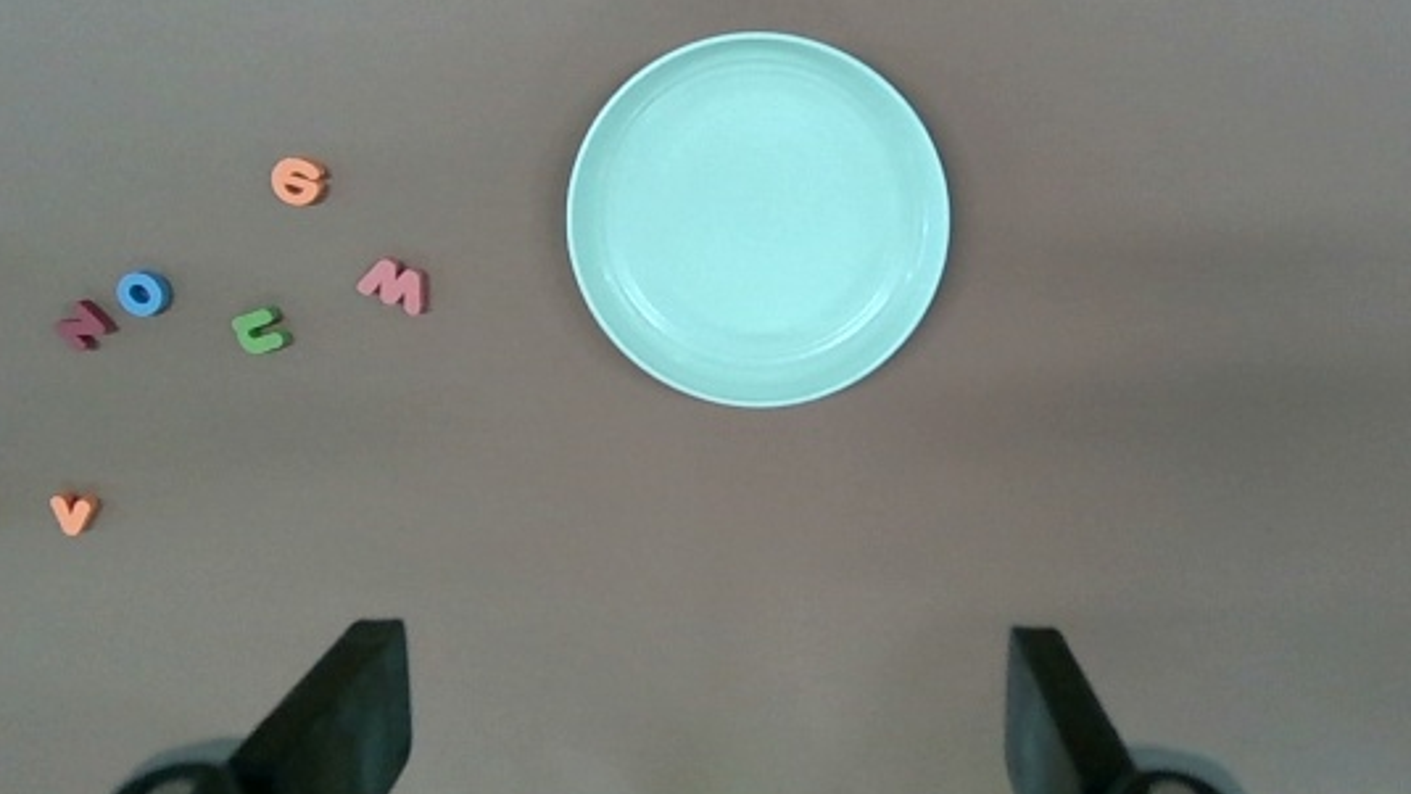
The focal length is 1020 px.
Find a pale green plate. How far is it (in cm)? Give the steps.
Location: (758, 220)
Endpoints: (565, 220), (950, 220)
Span in the image = 950 − 565 = 385 px
Actual span ≈ 20.0 cm
Distance from the camera = focal length × actual span / span in the image = 1020 × 20.0 / 385 = 53.0 cm
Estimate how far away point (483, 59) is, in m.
0.537
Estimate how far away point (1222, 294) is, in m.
0.565
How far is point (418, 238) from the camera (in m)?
0.562
